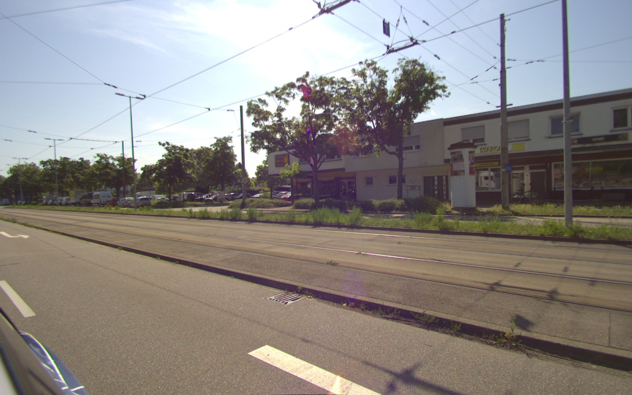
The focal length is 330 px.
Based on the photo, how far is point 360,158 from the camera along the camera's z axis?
32.6 meters

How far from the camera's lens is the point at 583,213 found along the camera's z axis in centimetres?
1640

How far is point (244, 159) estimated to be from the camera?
34657 millimetres

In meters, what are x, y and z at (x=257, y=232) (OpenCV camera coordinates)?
(-2.13, 1.38, 13.00)

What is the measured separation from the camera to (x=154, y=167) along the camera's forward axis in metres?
47.9

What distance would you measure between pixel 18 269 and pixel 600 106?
2926 centimetres

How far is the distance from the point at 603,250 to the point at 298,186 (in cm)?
3517

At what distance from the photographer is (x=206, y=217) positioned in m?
19.5

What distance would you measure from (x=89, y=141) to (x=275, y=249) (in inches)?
844

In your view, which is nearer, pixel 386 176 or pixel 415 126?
pixel 415 126

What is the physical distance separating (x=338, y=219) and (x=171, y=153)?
41.6 m

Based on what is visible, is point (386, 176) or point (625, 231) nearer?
point (625, 231)

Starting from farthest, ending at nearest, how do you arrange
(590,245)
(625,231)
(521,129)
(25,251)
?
(521,129) > (25,251) > (625,231) > (590,245)

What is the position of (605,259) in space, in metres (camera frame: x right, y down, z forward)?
(5.70, 1.18, 6.36)

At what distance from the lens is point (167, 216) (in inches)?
900

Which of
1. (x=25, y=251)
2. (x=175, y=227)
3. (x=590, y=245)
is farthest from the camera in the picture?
(x=175, y=227)

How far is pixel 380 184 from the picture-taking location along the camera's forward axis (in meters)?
33.5

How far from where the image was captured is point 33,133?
2091 cm

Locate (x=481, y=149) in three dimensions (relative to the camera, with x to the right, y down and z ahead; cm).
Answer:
(1315, -350, 2538)

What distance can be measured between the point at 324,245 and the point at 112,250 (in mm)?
6675

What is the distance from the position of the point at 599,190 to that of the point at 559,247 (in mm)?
20375

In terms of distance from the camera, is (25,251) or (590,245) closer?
(590,245)

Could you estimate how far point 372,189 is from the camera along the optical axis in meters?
34.1
